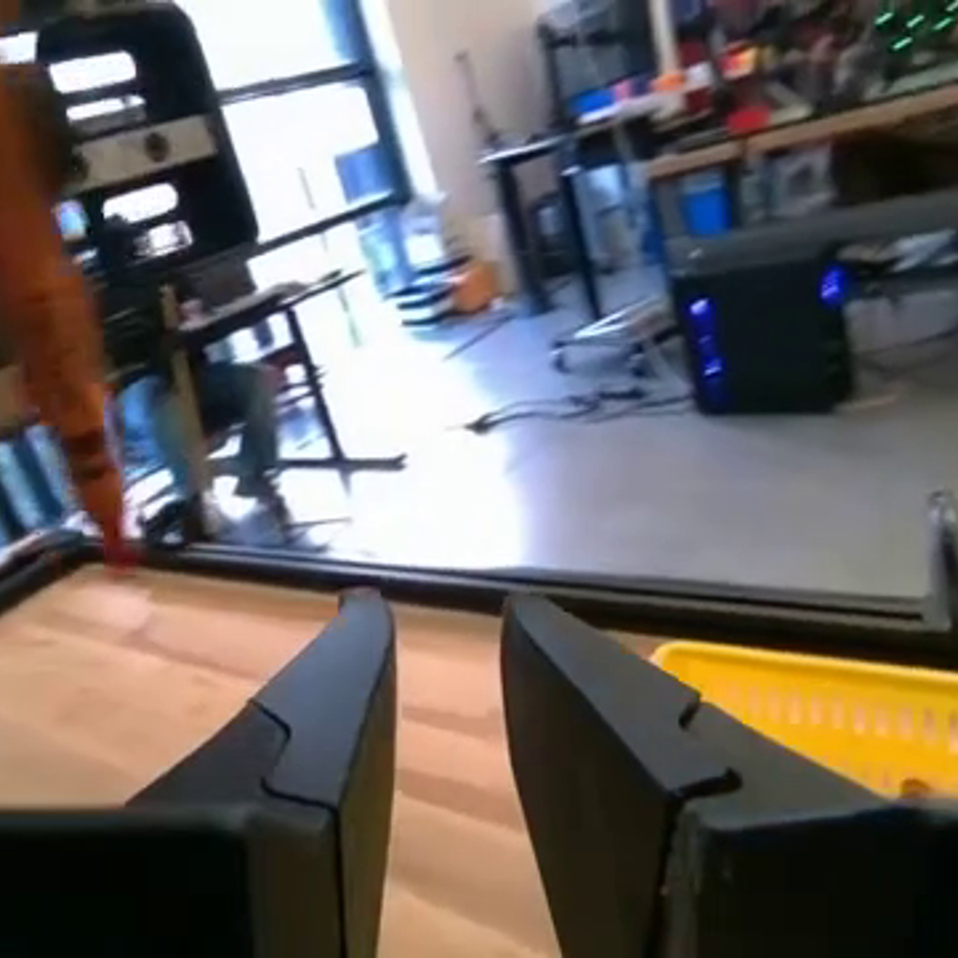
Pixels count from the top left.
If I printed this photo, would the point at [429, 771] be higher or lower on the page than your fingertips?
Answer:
lower
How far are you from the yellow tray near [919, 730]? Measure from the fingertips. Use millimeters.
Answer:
253 millimeters
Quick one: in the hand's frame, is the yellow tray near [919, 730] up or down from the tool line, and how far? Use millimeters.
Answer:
down by 122 millimeters
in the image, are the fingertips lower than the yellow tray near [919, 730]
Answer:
no
